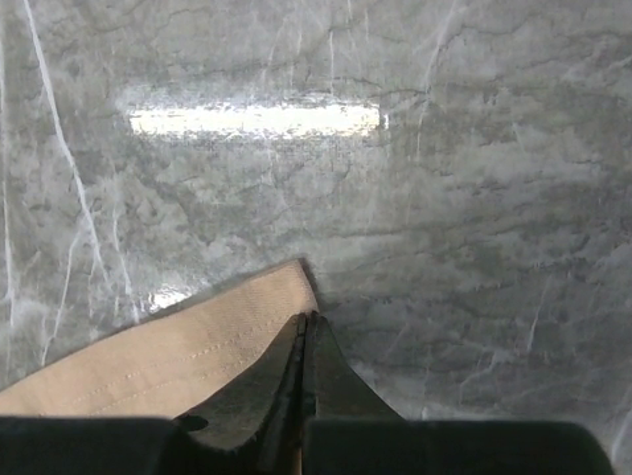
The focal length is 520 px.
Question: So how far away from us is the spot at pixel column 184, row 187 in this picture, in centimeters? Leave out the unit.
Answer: 15.2

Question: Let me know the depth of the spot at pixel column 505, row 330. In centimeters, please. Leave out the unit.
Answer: 13.5

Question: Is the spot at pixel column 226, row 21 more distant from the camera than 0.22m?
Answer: no

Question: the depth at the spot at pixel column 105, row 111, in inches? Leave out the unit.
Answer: 6.1

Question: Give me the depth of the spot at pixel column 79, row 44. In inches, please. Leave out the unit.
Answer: 5.9

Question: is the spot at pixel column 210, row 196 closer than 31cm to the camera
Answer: yes

